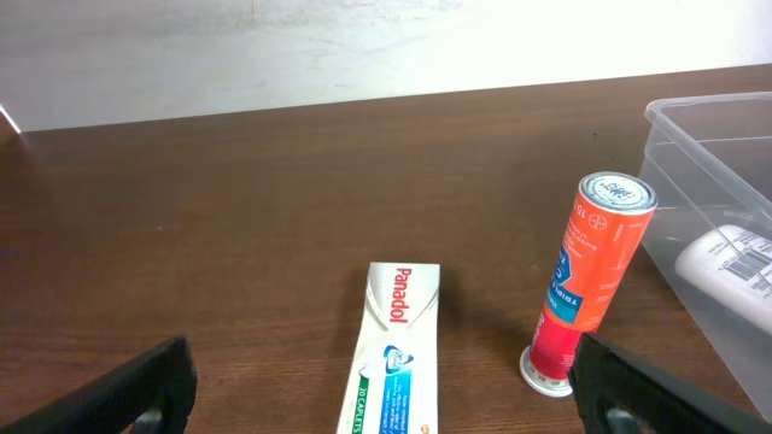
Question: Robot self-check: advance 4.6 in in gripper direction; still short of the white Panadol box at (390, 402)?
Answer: no

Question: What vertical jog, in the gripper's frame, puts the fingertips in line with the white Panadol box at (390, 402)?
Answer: down: 4.1 in

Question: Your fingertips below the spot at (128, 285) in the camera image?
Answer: yes

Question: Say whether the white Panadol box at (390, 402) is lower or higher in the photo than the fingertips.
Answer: lower

